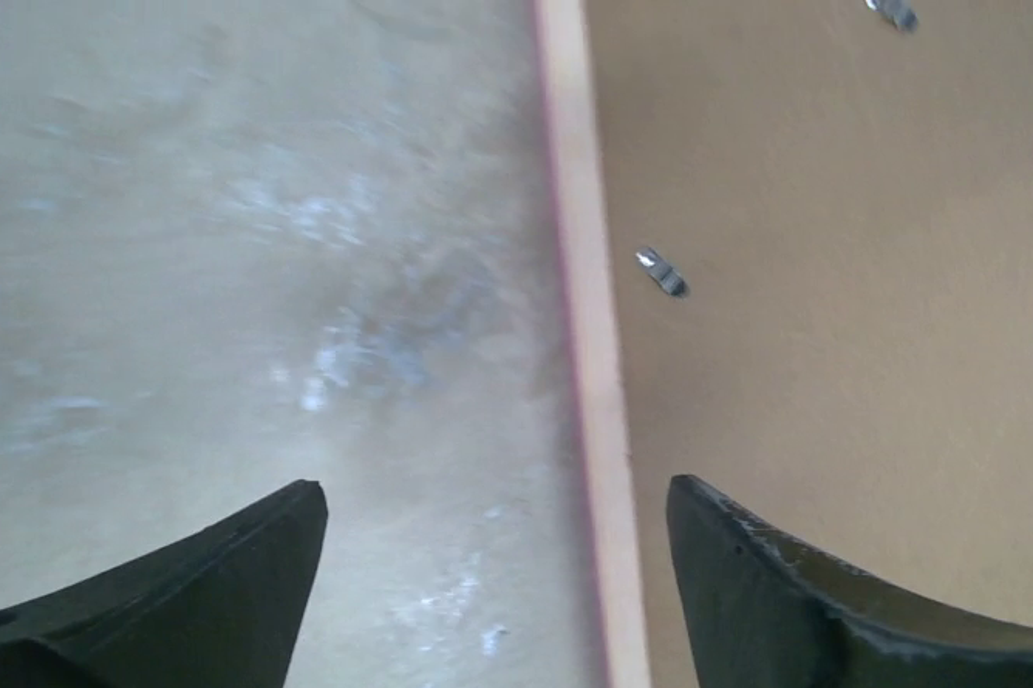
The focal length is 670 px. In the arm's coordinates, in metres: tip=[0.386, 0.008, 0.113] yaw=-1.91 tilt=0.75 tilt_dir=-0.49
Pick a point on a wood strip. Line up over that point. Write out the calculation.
Wood strip: pixel (582, 271)
Where the gripper would land: (472, 419)
Gap right in the image ≈ 0.041 m
Gap up in the image ≈ 0.055 m
Image right, in the arm's axes = (cos(yaw), sin(yaw)) = (cos(-1.91), sin(-1.91)) = (-0.333, -0.943)
Image up, in the arm's axes = (-sin(yaw), cos(yaw)) = (0.943, -0.333)
Move = gap right * image right + gap up * image up = 0.041 * (-0.333, -0.943) + 0.055 * (0.943, -0.333) = (0.038, -0.057) m
New position = tip + move = (0.386, 0.008) + (0.038, -0.057) = (0.424, -0.049) m
Length of the move = sqrt(0.038^2 + (-0.057)^2) = 0.069 m
Lined up already (within 0.02 m)? 0.069 >= 0.02, so no
